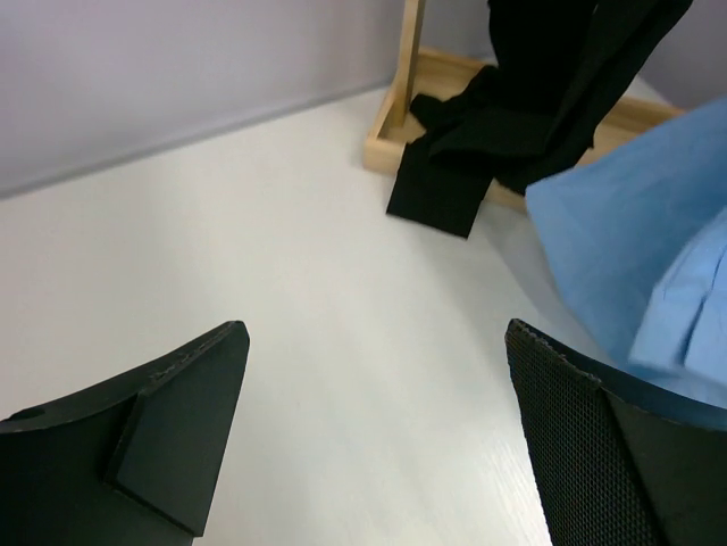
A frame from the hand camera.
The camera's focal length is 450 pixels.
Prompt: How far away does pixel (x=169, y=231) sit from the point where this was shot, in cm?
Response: ~58.8 centimeters

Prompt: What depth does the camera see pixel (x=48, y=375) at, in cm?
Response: ~48.8 centimeters

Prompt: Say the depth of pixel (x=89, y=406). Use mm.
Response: ~78 millimeters

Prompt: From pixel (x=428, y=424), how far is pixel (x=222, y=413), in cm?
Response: ~38.6 centimeters

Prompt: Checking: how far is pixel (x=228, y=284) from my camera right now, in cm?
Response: ~55.1 centimeters

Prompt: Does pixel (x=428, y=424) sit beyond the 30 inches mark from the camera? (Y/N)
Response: N

